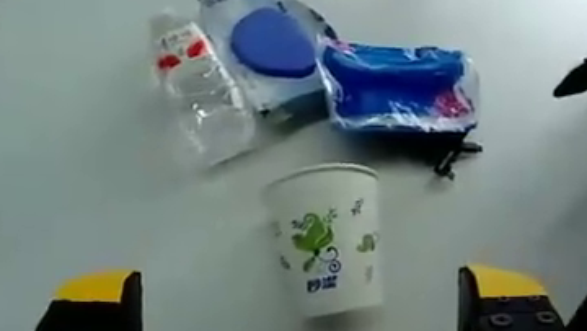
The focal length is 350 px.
Is the sign of range_to(the paper cup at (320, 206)) minus range_to(the blue tissue pack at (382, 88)) negative or positive?
Negative.
If something struck the blue tissue pack on its right as seen in the photo, would the blue tissue pack move toward the middle or the edge of the frame?
The middle.
Once the picture is rotated 180 degrees, which would have the larger top-origin y pixel value, the blue tissue pack or the paper cup?
The blue tissue pack.
